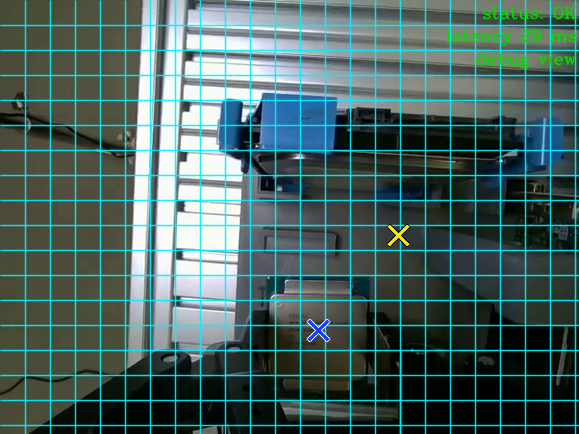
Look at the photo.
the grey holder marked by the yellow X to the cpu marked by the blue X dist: 0.155 metres
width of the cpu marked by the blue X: 0.038 metres
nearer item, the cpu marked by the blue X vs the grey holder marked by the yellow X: the cpu
